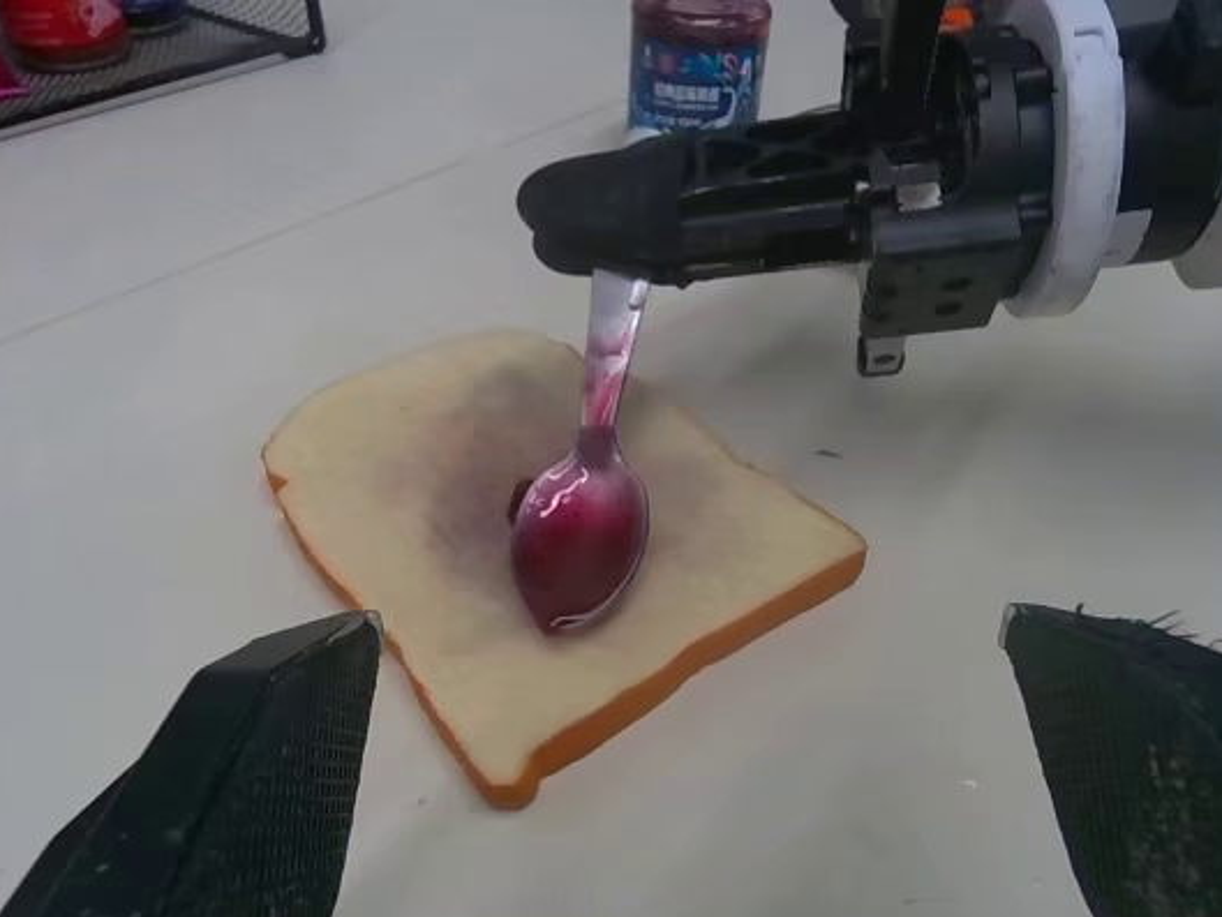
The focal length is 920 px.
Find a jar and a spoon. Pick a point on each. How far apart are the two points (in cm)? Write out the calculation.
Jar: pixel (696, 47), depth ~ 34.9 cm
Spoon: pixel (578, 541), depth ~ 18.8 cm
Gap across the image ~ 20.0 cm
Depth gap = 34.9 - 18.8 = 16.1 cm
Straight-line distance = sqrt(gap across the image**2 + depth gap**2) = sqrt(20.0**2 + 16.1**2) = 25.7 cm
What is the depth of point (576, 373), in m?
0.267
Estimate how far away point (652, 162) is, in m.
0.189
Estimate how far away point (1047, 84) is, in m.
0.168
